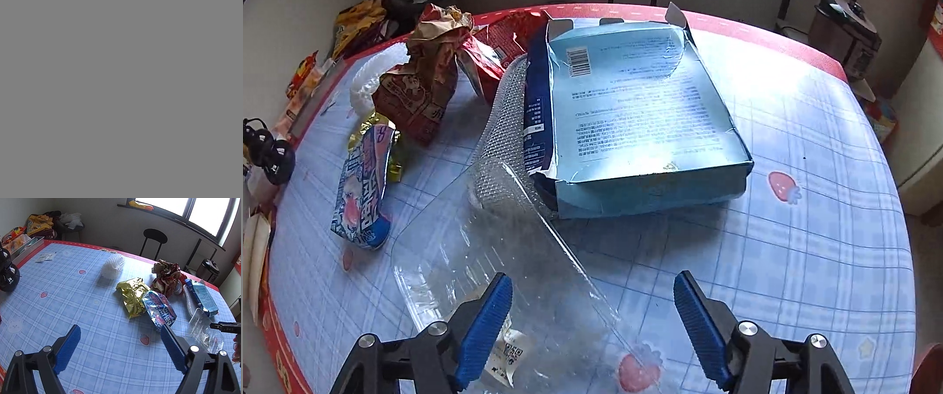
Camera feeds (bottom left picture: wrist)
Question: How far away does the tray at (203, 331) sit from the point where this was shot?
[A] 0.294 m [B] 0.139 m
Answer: A

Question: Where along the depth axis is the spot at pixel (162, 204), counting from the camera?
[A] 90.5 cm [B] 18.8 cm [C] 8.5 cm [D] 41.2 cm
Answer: A

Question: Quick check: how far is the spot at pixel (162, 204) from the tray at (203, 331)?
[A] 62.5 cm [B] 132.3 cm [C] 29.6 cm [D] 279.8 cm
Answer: B

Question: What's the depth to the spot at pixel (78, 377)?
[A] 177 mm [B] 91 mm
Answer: A

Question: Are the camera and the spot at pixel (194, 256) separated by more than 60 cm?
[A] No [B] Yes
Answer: B

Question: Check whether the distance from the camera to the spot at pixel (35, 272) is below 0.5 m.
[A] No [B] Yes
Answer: B

